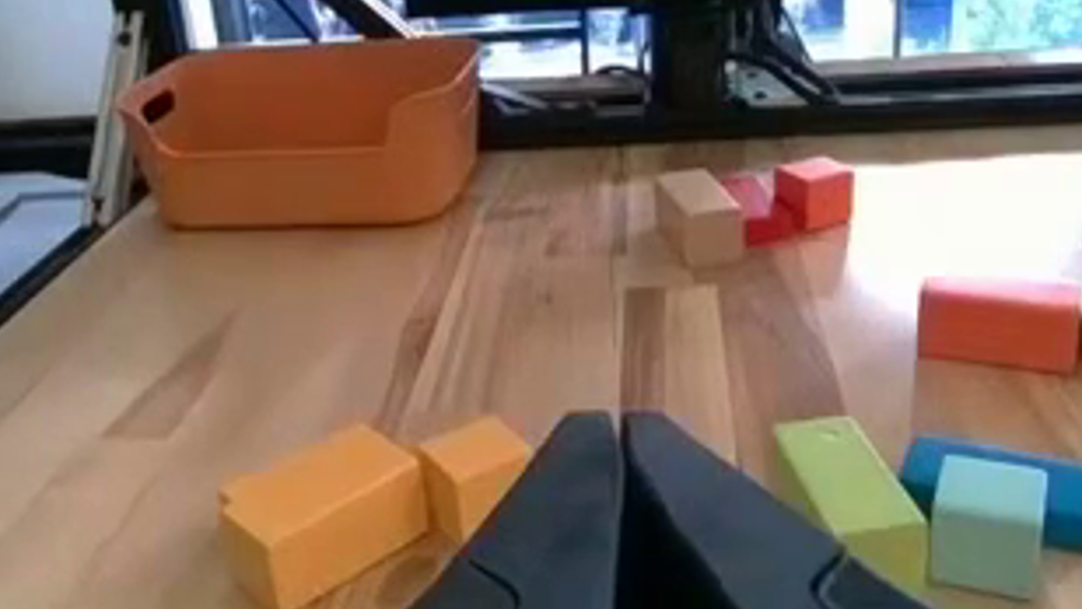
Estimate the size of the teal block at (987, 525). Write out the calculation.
True size: about 3.7 cm
Endpoints: (981, 590), (993, 465)
Size in pixels = sqrt((993 - 981)^2 + (590 - 465)^2) = 126 px
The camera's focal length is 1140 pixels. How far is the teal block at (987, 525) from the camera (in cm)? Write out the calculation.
Depth = focal length * true size / size in pixels = 1140 * 3.7 / 126 = 33.5 cm
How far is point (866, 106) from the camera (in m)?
0.731
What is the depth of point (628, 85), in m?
0.810
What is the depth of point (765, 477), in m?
0.402
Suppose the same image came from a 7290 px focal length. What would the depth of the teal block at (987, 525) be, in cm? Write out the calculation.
Depth = focal length * true size / size in pixels = 7290 * 3.7 / 126 = 214.1 cm
